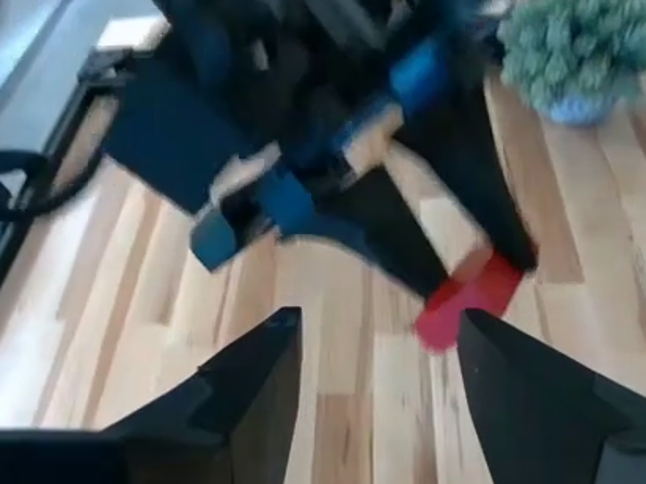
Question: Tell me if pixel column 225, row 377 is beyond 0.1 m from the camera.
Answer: No

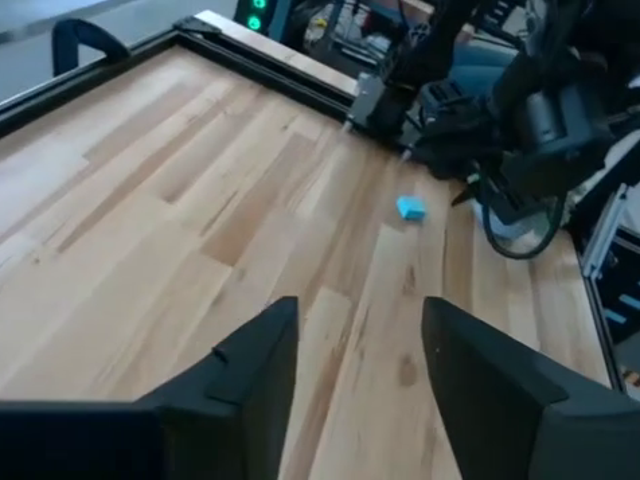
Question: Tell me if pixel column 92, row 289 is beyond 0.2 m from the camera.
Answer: Yes

